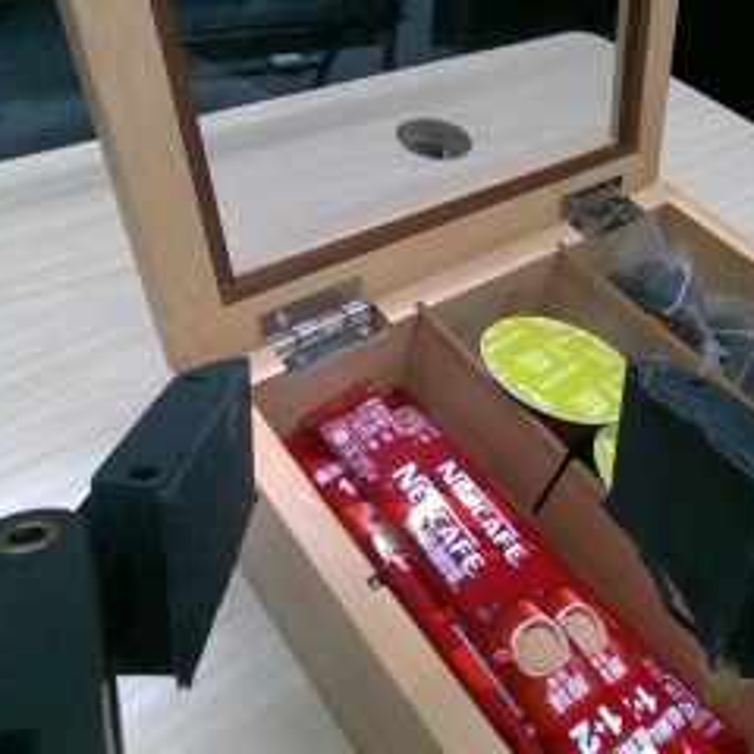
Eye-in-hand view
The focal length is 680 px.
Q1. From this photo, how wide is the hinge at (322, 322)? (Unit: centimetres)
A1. About 2.0 cm

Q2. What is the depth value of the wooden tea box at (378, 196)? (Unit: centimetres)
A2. About 22.7 cm

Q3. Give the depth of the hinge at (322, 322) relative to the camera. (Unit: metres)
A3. About 0.218 m

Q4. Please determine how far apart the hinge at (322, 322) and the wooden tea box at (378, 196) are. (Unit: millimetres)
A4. About 47 mm

